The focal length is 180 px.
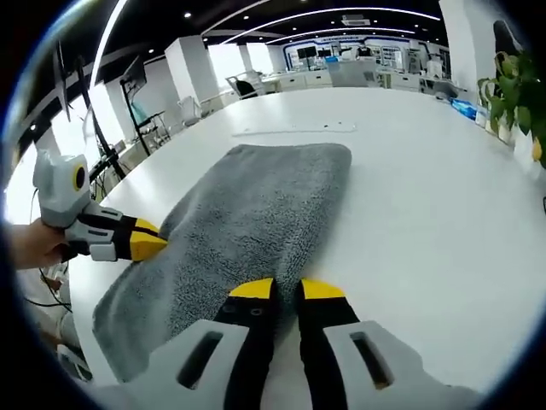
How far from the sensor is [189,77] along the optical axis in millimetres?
3059

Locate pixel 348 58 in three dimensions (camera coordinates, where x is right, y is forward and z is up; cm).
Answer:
(110.8, 219.5, 235.1)

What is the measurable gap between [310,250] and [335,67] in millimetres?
2327

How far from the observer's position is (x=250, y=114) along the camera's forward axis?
0.56m

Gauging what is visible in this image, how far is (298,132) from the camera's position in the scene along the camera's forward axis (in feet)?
1.10

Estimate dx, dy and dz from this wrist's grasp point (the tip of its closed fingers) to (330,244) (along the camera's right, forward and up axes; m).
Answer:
(0.028, 0.014, 0.018)

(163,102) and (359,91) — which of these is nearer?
(359,91)

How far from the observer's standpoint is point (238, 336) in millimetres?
52

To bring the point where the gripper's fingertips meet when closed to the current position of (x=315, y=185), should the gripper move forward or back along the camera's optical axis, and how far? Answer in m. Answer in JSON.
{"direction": "forward", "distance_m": 0.033}

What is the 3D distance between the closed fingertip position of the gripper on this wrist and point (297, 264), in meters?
0.02

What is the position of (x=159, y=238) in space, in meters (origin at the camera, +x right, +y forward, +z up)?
(-0.136, 0.164, -0.044)

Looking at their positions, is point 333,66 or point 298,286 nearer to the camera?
point 298,286

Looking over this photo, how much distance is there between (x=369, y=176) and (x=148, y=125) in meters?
2.55

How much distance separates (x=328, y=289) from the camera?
0.09 m

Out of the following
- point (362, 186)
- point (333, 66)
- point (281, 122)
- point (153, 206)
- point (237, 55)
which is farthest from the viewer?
point (237, 55)

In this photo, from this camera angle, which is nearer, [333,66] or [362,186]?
[362,186]

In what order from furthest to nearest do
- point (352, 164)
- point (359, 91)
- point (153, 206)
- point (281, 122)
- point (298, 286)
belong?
point (359, 91) > point (281, 122) > point (153, 206) > point (352, 164) > point (298, 286)

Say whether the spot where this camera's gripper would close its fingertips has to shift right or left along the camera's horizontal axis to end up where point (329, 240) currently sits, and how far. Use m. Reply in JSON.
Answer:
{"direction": "right", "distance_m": 0.028}

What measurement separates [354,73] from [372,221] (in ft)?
7.56

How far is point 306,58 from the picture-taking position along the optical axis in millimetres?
4346

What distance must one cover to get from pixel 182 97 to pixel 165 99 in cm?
58.1

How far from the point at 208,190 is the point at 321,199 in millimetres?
126

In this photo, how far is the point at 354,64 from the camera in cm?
162.4

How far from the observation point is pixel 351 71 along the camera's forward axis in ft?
5.46

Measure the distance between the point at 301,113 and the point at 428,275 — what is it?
0.46 meters

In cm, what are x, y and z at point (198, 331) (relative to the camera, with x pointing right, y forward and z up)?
(-3.2, 5.0, -5.1)

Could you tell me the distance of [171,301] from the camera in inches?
4.14
